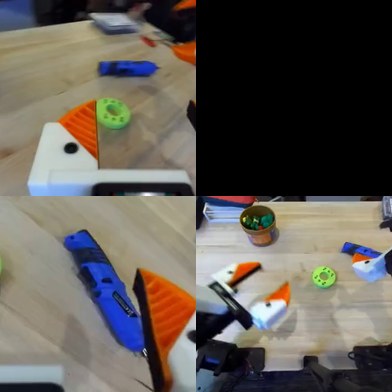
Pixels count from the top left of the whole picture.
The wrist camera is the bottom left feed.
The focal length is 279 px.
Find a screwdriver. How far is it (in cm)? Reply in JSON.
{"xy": [107, 290], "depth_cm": 41.9}
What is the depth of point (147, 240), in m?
0.519
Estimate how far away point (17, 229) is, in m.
0.436
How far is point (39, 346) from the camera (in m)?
0.401
